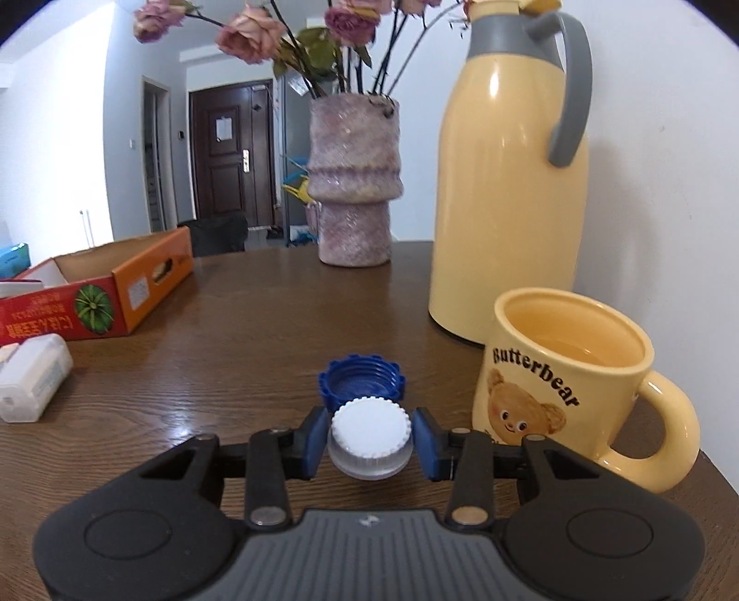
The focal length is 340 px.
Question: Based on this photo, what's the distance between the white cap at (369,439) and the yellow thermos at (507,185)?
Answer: 8.1 in

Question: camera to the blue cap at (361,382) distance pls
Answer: 8.9 in

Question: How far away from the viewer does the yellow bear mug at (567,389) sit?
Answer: 5.2 in

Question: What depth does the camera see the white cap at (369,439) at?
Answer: 5.1 in

